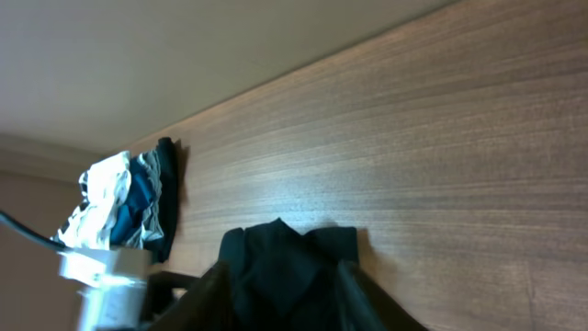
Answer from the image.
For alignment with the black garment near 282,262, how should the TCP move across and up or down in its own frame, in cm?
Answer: Left by 1.1 cm, down by 16.8 cm.
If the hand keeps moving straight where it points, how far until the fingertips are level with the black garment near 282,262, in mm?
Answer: 187 mm.
